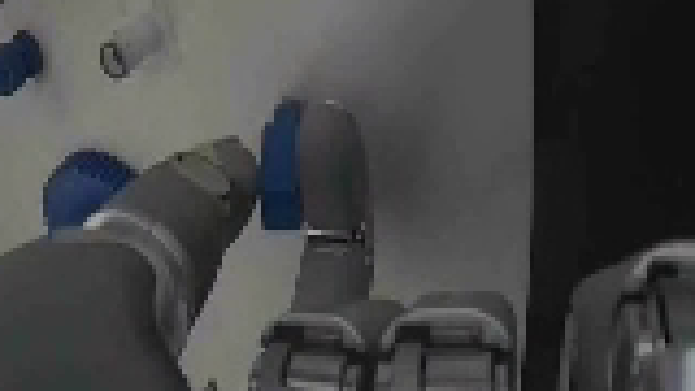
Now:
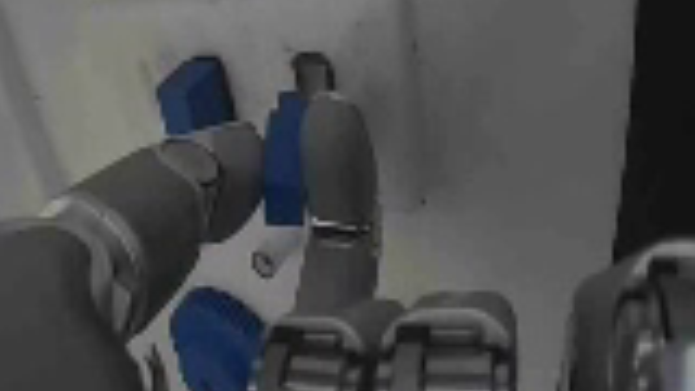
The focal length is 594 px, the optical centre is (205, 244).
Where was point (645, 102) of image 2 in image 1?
out of view
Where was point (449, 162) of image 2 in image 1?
out of view
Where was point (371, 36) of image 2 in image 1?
out of view
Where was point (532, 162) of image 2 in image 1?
out of view
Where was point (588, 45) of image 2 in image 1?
out of view
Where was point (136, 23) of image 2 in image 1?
out of view
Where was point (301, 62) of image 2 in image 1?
out of view
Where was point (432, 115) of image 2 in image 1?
out of view
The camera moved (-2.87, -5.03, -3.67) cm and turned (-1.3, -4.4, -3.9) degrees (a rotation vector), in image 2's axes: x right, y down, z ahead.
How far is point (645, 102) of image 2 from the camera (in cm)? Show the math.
Match in image 1: out of view, so can't triangulate
Depth: about 10.8 cm
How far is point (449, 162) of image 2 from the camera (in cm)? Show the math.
Match in image 1: out of view, so can't triangulate
Depth: about 14.6 cm
